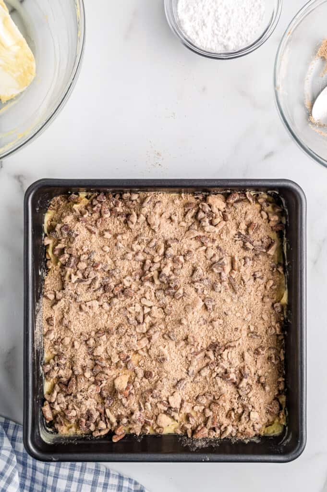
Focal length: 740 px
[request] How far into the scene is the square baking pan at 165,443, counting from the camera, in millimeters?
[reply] 652 mm
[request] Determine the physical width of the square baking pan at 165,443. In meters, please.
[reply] 0.242 m
